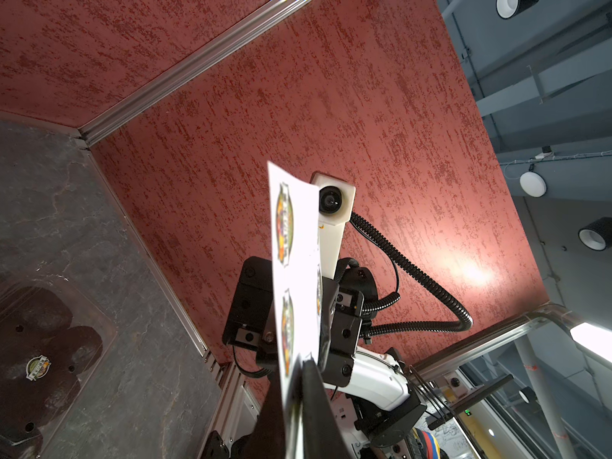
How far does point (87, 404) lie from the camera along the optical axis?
0.379 metres

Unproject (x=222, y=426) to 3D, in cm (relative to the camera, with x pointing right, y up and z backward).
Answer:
(-20.6, -45.0, -62.5)

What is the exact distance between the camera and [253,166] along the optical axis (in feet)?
2.318

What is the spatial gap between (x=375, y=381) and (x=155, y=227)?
2.198 ft

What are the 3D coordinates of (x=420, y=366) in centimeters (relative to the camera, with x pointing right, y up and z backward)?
(34.9, -39.2, -80.5)

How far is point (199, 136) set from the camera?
0.690 meters

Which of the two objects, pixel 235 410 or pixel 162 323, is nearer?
pixel 162 323

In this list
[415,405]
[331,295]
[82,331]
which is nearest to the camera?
[331,295]

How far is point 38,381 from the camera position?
278 mm

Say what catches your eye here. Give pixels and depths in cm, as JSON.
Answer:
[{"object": "round sticker", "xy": [38, 367], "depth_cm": 27.3}]

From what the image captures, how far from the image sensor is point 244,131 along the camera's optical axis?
0.691m

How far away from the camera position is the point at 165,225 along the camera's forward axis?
0.727m

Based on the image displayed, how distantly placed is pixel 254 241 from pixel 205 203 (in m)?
0.172

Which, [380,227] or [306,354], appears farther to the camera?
[380,227]

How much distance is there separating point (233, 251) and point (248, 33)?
0.534 m

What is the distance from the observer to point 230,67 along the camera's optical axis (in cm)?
66.3

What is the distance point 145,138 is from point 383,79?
2.146 ft

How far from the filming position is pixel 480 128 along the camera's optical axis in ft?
2.307
